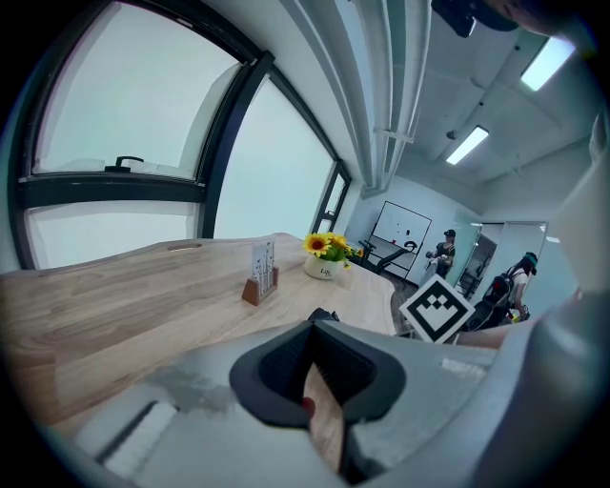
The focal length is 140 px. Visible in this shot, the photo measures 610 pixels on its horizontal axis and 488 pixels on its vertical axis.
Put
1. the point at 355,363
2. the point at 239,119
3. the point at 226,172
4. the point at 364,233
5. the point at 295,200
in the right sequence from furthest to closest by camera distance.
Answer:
the point at 364,233 → the point at 295,200 → the point at 226,172 → the point at 239,119 → the point at 355,363

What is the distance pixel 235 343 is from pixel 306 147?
5.294 feet

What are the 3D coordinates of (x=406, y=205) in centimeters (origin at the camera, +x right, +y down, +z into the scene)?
(230.3, -95.8, 290.1)

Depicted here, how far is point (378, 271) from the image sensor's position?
2113 millimetres

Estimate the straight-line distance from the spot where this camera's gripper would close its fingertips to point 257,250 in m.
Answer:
0.22

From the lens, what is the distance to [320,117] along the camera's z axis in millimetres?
1041

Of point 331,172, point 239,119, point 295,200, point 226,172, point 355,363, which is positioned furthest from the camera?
point 331,172

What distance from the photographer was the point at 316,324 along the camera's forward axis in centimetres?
9.7

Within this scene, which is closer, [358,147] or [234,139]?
[234,139]

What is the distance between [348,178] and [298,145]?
1637mm

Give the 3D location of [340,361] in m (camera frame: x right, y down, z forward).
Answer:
(0.020, 0.069, 0.071)

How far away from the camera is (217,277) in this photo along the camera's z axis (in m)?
0.34

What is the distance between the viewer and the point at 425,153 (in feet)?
8.19

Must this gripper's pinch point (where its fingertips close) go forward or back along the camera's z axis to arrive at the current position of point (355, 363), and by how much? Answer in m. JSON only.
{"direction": "back", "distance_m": 0.050}

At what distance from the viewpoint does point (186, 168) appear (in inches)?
21.32

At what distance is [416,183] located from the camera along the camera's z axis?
273.5 centimetres

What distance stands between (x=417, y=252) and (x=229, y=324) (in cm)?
369.8

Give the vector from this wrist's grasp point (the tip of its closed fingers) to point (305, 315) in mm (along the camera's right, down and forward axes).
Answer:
(-13, 113, 214)

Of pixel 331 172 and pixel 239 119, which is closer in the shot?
pixel 239 119

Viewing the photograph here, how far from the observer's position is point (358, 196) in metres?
2.72

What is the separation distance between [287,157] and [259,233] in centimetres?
72.5

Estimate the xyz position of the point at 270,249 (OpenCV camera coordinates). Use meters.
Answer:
(-0.091, 0.007, 0.341)

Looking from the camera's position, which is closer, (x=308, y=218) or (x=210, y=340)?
(x=210, y=340)

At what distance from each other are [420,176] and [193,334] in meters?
4.19

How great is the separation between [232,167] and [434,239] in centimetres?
394.8

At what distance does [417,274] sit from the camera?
9.587 ft

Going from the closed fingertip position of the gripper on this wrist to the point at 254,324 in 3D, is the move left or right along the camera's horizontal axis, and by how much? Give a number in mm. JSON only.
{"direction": "left", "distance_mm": 111}
